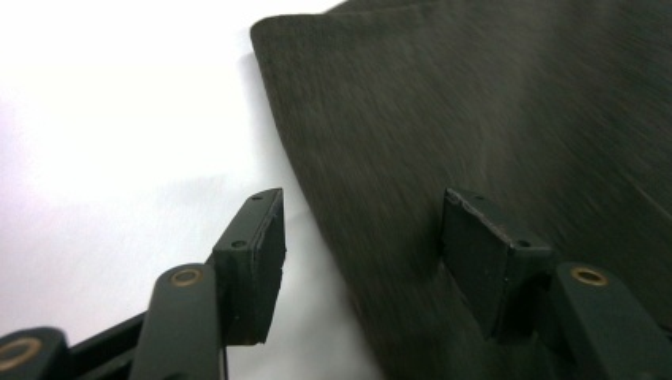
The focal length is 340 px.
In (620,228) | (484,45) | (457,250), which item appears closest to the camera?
(457,250)

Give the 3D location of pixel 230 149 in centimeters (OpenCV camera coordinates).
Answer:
(-4.4, -1.7, 14.6)

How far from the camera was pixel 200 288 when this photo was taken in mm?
64

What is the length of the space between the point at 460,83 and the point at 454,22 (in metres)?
0.04

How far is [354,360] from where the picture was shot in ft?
0.39

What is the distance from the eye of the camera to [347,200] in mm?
131

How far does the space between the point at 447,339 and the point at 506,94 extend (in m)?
0.13

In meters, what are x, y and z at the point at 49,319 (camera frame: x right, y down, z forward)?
(-0.096, 0.044, 0.114)

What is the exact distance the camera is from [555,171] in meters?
0.16

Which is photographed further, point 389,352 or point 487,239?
point 389,352

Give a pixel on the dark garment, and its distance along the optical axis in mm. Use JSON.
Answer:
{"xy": [490, 119], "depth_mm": 165}

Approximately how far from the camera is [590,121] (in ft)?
0.55

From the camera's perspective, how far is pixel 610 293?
0.203 ft

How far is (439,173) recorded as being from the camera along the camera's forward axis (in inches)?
5.70

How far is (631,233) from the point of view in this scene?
0.14m

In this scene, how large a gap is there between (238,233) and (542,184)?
0.461 ft

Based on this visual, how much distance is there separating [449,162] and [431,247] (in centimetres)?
4.4

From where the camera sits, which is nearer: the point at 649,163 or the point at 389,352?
the point at 389,352
